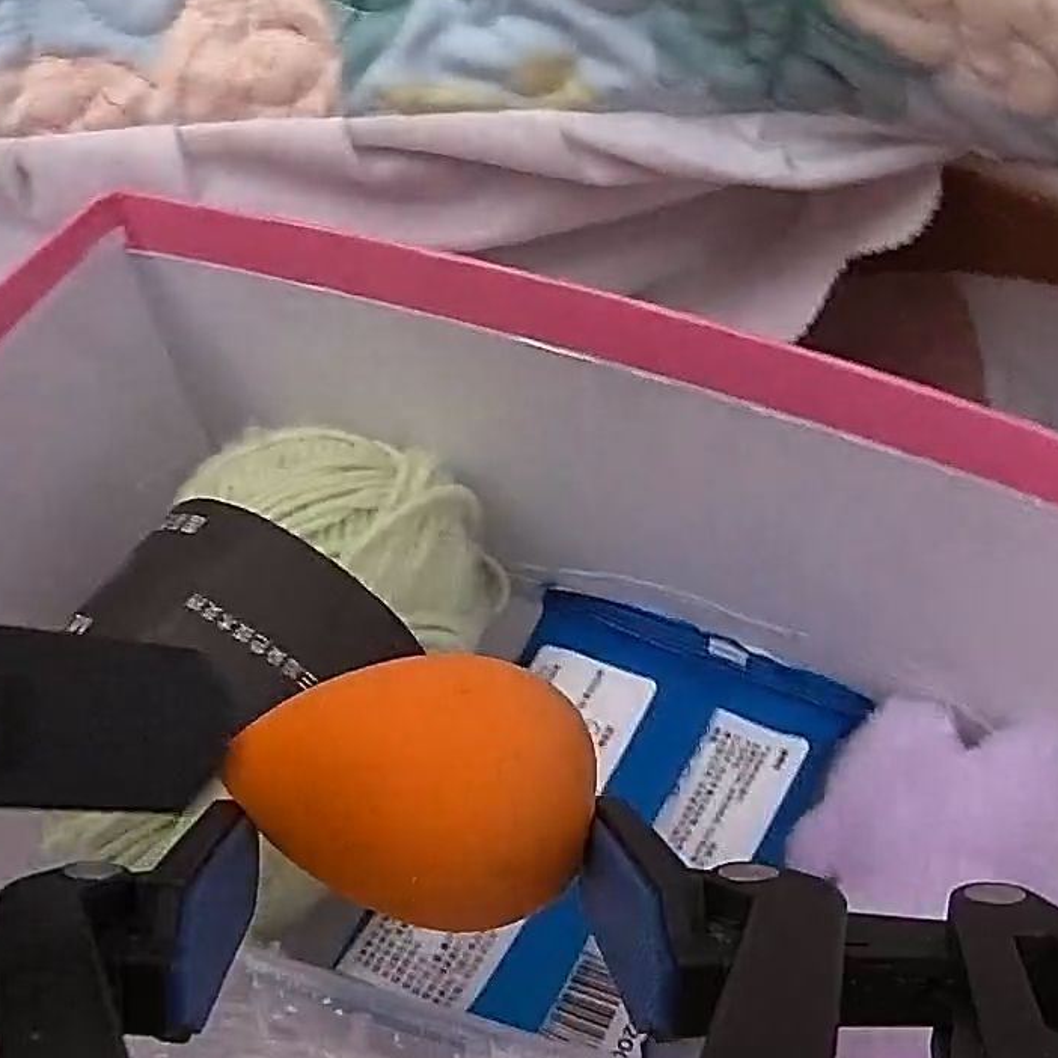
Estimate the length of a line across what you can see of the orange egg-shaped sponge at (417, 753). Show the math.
Real size ≈ 3.2 cm
Opposite edges: (378, 911), (442, 655)
Size in the image = √((442 − 378)² + (911 − 655)²) = 264 px
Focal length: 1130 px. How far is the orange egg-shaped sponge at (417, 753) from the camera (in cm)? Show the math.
Depth = focal length × real size ÷ size in the image = 1130 × 3.2 ÷ 264 = 13.7 cm
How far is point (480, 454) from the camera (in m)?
0.24
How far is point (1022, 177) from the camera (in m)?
0.18
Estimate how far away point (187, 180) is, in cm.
26.9
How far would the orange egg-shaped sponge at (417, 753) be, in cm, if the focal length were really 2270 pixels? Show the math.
Depth = focal length × real size ÷ size in the image = 2270 × 3.2 ÷ 264 = 27.5 cm
